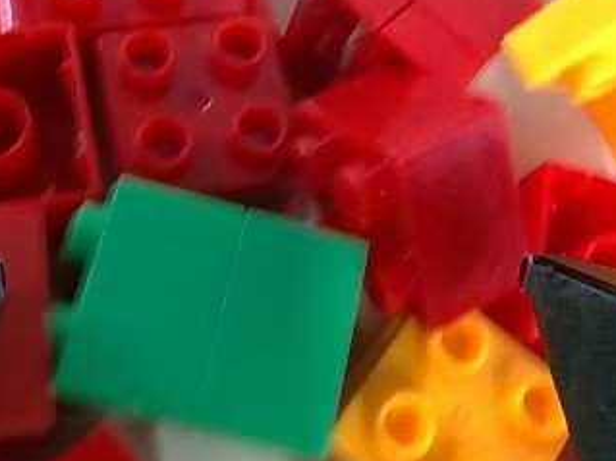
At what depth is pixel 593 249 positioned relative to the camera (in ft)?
0.44

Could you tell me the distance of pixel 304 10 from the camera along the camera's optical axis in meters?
0.13

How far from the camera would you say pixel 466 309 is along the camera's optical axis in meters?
0.12

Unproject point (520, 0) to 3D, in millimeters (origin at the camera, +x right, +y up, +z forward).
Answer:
(35, 38, 130)

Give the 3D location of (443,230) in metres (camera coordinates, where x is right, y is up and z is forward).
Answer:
(0.019, 0.000, 0.113)

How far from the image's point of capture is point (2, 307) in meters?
0.10

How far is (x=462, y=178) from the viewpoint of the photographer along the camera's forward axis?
114mm

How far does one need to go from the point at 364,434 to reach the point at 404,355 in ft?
0.04

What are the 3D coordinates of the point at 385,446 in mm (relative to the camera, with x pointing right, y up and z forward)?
(11, -31, 111)

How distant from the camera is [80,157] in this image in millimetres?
109

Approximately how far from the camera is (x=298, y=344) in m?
0.10

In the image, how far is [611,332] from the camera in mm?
86

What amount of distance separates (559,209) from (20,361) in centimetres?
9.3

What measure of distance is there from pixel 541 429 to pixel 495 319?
0.02 metres

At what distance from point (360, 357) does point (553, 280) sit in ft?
0.11

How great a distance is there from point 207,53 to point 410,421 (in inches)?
2.52

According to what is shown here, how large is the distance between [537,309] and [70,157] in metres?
0.07

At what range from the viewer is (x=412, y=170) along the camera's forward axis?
11.1 cm
